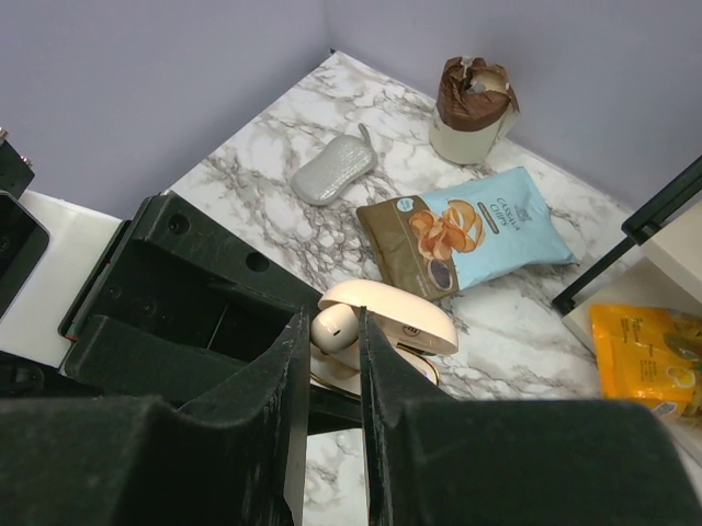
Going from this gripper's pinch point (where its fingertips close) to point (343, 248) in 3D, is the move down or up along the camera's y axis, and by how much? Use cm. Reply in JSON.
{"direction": "up", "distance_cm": 4.7}

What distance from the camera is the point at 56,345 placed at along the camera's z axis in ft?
0.491

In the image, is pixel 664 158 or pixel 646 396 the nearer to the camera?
pixel 646 396

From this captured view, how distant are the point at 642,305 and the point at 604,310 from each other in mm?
91

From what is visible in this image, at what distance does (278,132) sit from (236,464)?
799mm

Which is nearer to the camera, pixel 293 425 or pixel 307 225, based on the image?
pixel 293 425

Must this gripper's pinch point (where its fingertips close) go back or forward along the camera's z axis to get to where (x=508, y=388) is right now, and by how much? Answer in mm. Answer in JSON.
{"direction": "forward", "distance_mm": 420}

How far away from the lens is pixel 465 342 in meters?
0.600

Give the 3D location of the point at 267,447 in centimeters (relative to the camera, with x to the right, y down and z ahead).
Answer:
(-1.6, 3.4, 8.0)

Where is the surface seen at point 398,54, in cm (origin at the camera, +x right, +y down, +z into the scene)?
(8.3, -39.1, 79.2)

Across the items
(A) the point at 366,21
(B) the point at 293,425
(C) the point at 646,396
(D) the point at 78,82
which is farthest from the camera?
(A) the point at 366,21

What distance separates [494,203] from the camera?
2.117 feet

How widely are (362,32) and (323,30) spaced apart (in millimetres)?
105

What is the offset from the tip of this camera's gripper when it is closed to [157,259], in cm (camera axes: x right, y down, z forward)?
(-6.7, -2.2, 1.1)

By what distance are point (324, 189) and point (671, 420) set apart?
0.697m

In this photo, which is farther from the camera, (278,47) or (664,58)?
(278,47)

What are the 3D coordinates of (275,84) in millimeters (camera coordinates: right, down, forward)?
(-157, -363, 862)

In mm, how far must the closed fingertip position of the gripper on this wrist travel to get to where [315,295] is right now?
28

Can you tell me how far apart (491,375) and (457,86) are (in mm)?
418

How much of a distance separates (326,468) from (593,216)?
0.548 m

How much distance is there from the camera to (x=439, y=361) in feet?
1.943

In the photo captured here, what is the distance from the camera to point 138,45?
610mm

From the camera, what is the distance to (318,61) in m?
0.918

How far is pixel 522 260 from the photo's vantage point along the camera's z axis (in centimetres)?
59.4

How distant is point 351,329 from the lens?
0.143 m

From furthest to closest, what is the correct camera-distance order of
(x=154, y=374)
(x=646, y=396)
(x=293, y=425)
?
(x=646, y=396) > (x=154, y=374) > (x=293, y=425)

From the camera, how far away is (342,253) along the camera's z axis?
0.677m
